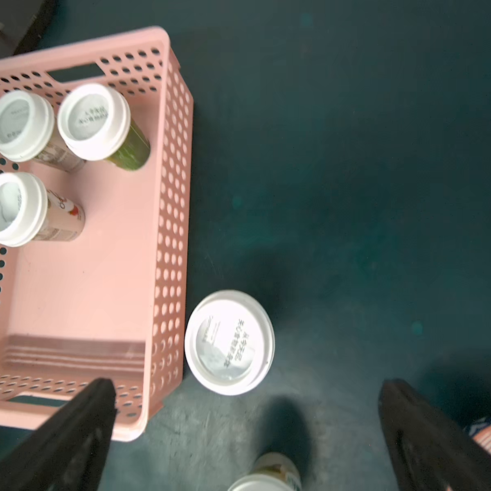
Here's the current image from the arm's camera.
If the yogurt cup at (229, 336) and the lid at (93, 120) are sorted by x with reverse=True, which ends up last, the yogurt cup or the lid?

the lid

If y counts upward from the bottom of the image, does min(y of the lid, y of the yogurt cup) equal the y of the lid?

no

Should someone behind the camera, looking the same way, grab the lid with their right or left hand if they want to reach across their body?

right

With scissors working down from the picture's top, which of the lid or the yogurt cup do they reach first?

the lid

